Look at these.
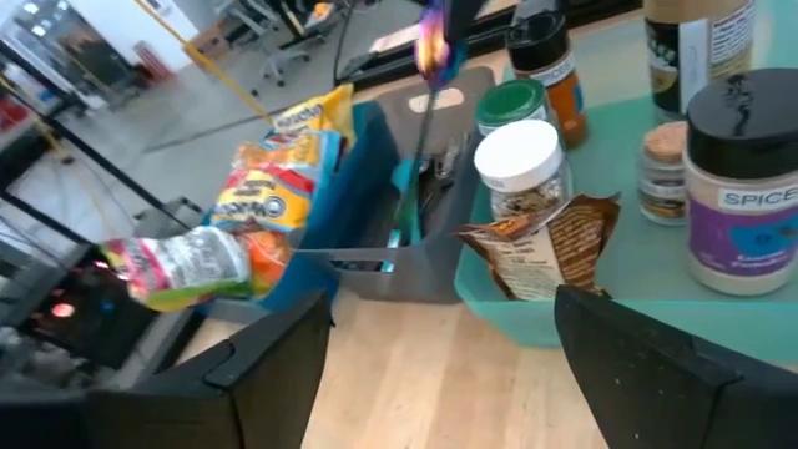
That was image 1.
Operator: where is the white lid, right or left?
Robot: Right
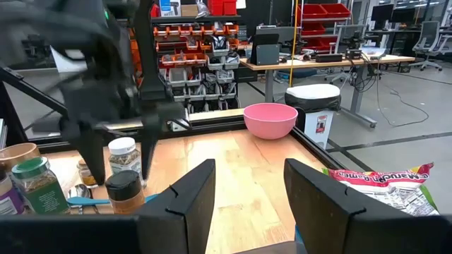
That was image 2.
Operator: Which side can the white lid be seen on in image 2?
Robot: Left
